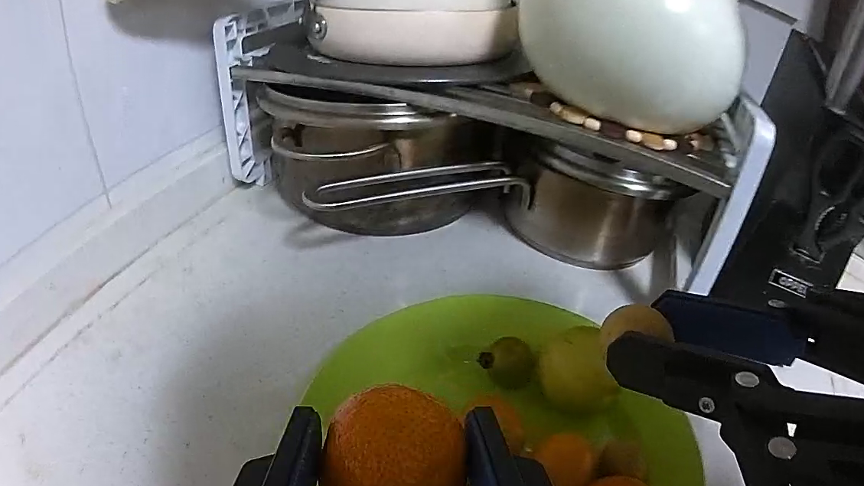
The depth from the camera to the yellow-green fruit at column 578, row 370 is 22.7 cm.
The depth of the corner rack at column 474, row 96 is 28.0 cm.
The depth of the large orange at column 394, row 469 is 9.9 cm.
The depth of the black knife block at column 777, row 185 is 22.3 cm.
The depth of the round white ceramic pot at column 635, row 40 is 19.9 cm.
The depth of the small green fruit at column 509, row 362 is 25.3 cm.
